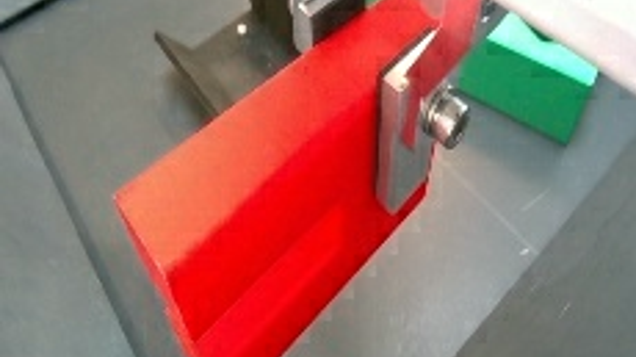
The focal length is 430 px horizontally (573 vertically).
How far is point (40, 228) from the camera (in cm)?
30.9
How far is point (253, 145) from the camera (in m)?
0.109
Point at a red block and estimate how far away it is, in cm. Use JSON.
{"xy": [253, 225], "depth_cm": 10.5}
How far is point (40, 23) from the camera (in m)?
0.456
